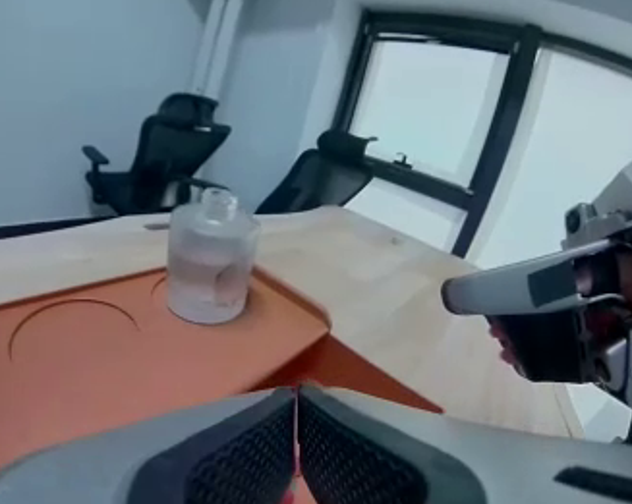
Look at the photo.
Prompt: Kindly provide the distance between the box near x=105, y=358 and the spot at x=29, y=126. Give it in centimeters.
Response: I get 198.7cm.

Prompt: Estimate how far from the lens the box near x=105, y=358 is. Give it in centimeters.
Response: The box near x=105, y=358 sits about 14.1cm away.

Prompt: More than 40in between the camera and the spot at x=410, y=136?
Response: Yes.

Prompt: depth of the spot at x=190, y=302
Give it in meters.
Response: Estimated at 0.192m.

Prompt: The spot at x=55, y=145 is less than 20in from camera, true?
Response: No.

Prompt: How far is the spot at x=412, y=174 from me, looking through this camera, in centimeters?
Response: The depth is 150.4cm.

